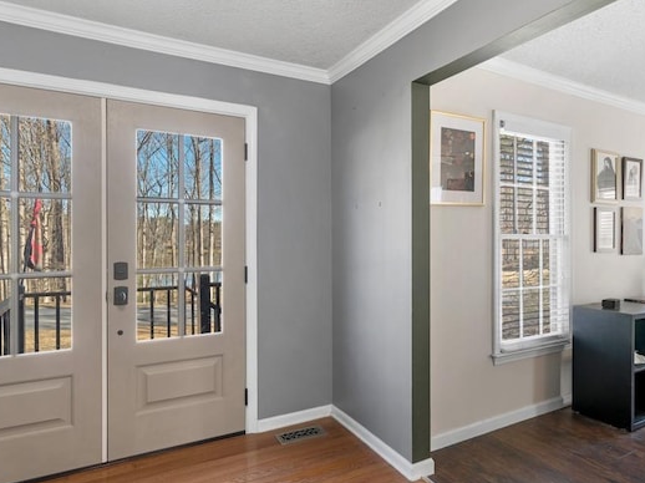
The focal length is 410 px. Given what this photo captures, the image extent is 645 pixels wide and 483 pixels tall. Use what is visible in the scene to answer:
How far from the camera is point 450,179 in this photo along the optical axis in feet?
8.80

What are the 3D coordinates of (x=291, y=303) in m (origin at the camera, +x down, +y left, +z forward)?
(0.44, 0.22, 2.88)

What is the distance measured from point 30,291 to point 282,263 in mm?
1486

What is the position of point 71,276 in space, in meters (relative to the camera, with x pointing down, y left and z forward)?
(0.20, 1.41, 2.22)

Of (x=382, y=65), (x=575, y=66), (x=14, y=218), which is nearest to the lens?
(x=14, y=218)

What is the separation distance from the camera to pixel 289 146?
287cm

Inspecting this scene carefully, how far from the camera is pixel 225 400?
8.71 feet

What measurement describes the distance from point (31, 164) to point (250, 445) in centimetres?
210

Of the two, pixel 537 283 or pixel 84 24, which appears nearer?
pixel 84 24

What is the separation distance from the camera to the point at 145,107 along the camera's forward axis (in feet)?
7.93

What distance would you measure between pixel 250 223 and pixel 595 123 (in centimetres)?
295

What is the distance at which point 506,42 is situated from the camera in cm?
181

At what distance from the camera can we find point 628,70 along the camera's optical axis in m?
3.08

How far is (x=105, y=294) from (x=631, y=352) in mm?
3480

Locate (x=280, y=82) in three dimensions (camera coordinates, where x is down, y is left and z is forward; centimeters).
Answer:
(-110, 29, 283)

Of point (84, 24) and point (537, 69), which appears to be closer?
point (84, 24)

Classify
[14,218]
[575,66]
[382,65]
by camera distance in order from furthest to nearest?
1. [575,66]
2. [382,65]
3. [14,218]

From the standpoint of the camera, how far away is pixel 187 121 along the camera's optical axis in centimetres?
253

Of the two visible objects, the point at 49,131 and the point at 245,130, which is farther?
the point at 245,130

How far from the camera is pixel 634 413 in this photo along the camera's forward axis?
2974 mm

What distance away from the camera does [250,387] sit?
2720 millimetres

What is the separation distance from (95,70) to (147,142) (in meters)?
0.47

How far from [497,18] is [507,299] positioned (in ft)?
6.20
